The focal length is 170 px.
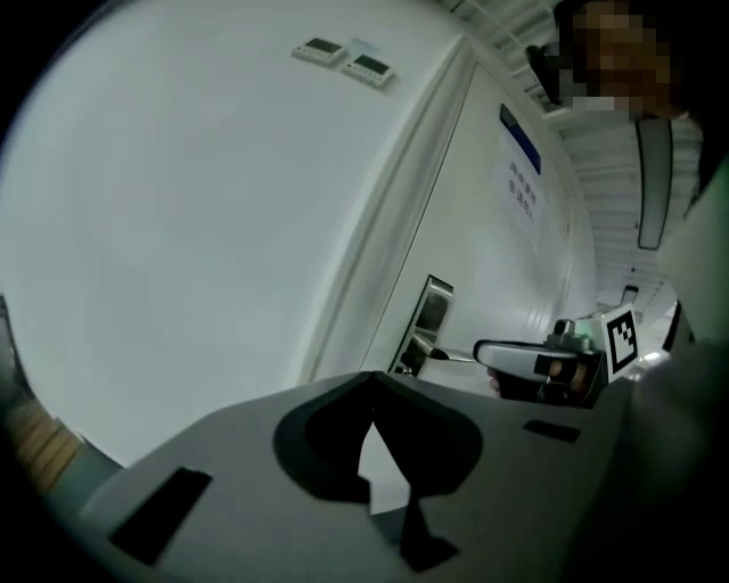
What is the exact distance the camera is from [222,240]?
0.191m

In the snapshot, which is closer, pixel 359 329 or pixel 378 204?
pixel 378 204

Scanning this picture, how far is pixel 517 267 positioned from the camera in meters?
0.417

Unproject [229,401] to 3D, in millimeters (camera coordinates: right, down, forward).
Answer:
(-233, 189, 214)

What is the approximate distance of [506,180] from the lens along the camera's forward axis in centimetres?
36.1

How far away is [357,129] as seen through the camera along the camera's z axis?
222mm

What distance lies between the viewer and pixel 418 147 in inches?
9.59

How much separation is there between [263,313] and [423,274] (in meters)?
0.271

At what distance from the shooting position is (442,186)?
296mm

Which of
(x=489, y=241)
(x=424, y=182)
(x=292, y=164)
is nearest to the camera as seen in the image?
(x=292, y=164)

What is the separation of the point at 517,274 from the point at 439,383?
0.392m

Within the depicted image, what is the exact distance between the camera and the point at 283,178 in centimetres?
20.4

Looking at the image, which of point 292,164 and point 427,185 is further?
point 427,185

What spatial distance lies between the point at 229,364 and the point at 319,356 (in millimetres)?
146

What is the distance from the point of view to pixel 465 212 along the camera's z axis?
0.323 metres

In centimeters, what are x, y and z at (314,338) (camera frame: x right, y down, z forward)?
(-7.5, 7.0, 23.3)

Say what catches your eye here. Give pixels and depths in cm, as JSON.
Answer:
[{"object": "lock plate", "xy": [429, 315], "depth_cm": 31.5}]

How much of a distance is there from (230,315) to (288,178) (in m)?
0.213
